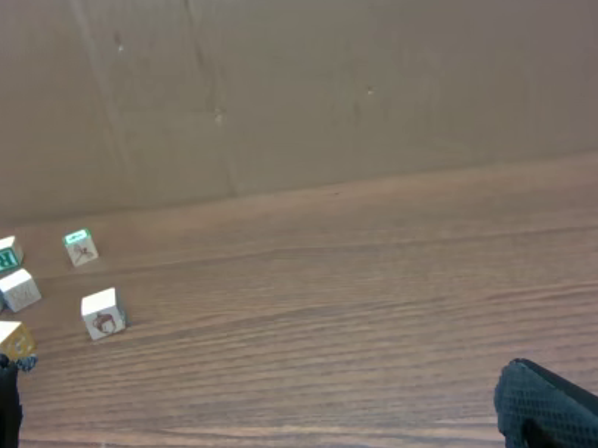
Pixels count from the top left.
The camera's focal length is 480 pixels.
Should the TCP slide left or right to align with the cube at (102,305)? left
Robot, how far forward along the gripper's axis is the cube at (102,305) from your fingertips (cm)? ~27.4 cm
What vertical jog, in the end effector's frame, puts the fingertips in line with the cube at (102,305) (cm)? down 18.2 cm
